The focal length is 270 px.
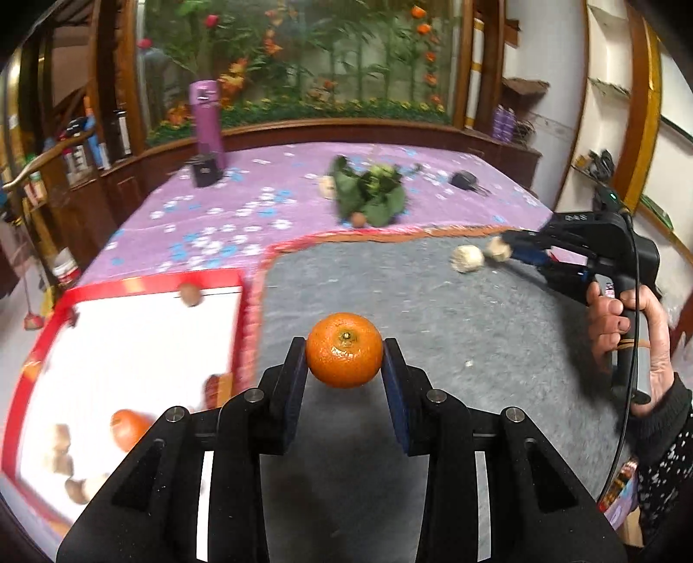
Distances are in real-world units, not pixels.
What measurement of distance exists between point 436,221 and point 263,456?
36.0 centimetres

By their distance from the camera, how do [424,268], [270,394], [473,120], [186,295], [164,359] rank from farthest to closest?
[473,120] → [424,268] → [186,295] → [164,359] → [270,394]

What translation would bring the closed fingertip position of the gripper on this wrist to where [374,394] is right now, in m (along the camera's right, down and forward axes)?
(0.022, 0.043, 0.043)

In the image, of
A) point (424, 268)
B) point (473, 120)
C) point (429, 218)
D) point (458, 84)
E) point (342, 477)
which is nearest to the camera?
point (342, 477)

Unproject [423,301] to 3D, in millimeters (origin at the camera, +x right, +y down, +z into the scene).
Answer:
(76, 17, 244)

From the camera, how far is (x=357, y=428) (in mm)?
154

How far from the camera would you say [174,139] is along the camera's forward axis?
1050 mm

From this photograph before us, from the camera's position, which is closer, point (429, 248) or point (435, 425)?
point (435, 425)

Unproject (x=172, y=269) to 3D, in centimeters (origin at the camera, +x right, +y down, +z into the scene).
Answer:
(-20.8, -1.7, 27.8)

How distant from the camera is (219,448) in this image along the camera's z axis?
52mm

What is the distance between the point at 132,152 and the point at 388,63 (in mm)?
1493

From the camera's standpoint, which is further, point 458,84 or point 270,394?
point 458,84

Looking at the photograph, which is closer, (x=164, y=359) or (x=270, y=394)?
(x=270, y=394)

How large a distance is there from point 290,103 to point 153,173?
33.00 inches

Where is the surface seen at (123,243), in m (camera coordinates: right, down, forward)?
(-0.352, -0.064, 0.318)

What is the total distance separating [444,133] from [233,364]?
158.4cm

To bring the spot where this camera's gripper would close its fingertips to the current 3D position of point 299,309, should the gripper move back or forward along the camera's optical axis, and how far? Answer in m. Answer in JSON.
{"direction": "forward", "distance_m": 0.101}

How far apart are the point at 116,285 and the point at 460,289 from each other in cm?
38.0

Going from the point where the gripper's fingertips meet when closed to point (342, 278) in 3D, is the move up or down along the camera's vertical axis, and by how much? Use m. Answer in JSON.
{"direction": "up", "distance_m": 0.039}

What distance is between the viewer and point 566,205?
102.6 centimetres

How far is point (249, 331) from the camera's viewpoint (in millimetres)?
208

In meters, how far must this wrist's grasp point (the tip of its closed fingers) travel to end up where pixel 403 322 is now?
0.107

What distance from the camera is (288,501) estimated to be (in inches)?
4.50

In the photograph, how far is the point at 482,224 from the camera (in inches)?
13.51

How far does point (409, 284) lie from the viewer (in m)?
0.261

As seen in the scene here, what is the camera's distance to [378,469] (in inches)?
5.23

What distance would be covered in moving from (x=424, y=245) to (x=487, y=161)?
57.15 inches
